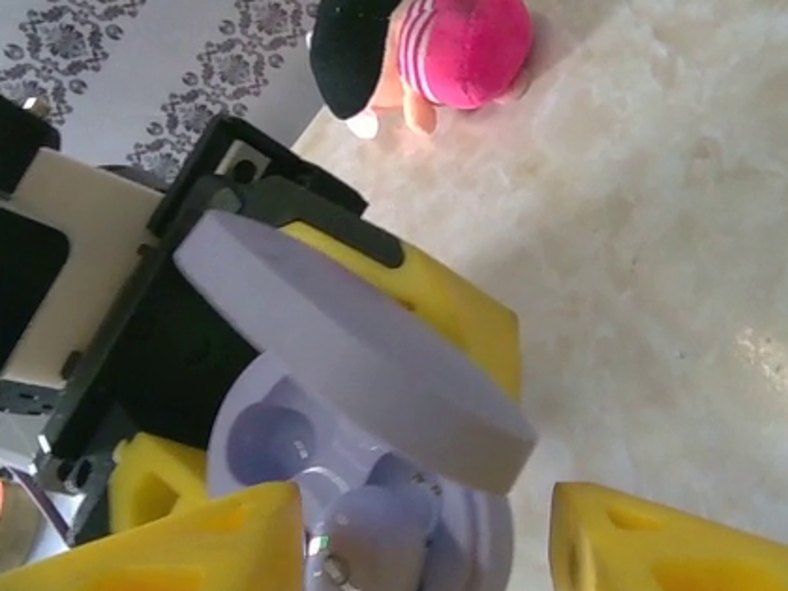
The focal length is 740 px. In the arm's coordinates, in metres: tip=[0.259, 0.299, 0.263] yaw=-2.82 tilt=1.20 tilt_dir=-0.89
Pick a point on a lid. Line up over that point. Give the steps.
Lid: pixel (344, 340)
Where the gripper would land: (474, 532)
Offset right in the image ≈ 0.010 m, ignoring height (the point only appears left of the landing spot because of the viewpoint)
Offset up in the image ≈ 0.012 m
Image right, in the arm's axes = (cos(yaw), sin(yaw)) = (cos(-2.82), sin(-2.82)) = (-0.949, -0.316)
Image up, in the arm's axes = (-sin(yaw), cos(yaw)) = (0.316, -0.949)
Move = offset right × image right + offset up × image up = 0.010 × (-0.949, -0.316) + 0.012 × (0.316, -0.949) = (-0.006, -0.015) m
Target = tip + move = (0.259, 0.299) + (-0.006, -0.015) = (0.253, 0.284) m
Distance to move = √((-0.006)² + (-0.015)²) = 0.016 m
Already lined up (within 0.02 m)? 0.016 < 0.02, so yes
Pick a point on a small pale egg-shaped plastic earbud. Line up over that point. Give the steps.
Small pale egg-shaped plastic earbud: pixel (366, 560)
Where the gripper would land: (474, 532)
Offset right in the image ≈ -0.012 m
Offset up in the image ≈ -0.002 m
Image right, in the arm's axes = (cos(yaw), sin(yaw)) = (cos(-2.82), sin(-2.82)) = (-0.949, -0.316)
Image up, in the arm's axes = (-sin(yaw), cos(yaw)) = (0.316, -0.949)
Move = offset right × image right + offset up × image up = -0.012 × (-0.949, -0.316) + (-0.002) × (0.316, -0.949) = (0.011, 0.006) m
Target = tip + move = (0.259, 0.299) + (0.011, 0.006) = (0.270, 0.305) m
Distance to move = √(0.011² + 0.006²) = 0.013 m
Already lined up (within 0.02 m)? 0.013 < 0.02, so yes
